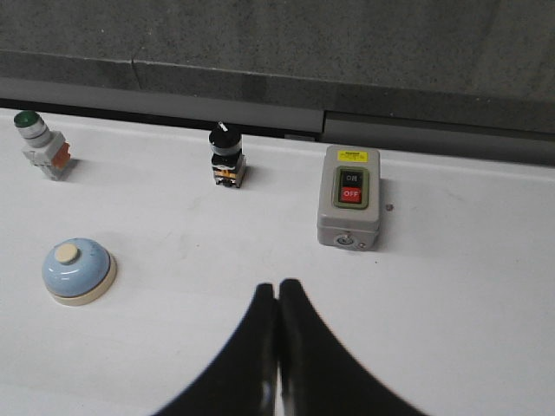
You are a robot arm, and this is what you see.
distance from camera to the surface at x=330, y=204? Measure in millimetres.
394
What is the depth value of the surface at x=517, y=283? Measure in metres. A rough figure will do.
0.39
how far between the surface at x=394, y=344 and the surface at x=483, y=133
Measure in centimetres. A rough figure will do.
25
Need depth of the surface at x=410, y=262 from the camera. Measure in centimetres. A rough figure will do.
41
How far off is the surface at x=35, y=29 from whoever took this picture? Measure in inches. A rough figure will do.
21
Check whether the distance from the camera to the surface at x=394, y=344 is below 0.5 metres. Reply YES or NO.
YES
